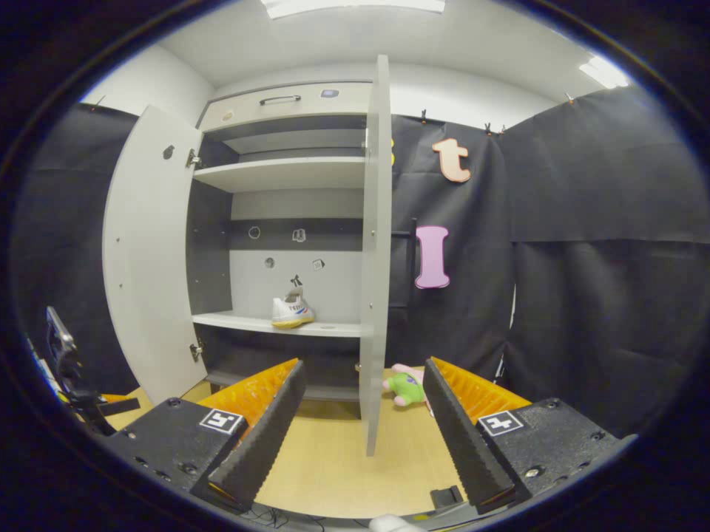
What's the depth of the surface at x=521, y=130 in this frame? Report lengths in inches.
roughly 30.8 inches

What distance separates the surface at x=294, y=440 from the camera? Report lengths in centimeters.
roughly 43.3 centimeters

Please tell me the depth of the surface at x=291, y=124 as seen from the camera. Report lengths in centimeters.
roughly 52.6 centimeters

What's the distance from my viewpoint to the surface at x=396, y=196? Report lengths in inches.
roughly 40.2 inches

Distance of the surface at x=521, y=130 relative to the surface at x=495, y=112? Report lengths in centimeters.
roughly 43.3 centimeters

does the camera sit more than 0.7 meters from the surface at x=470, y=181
yes

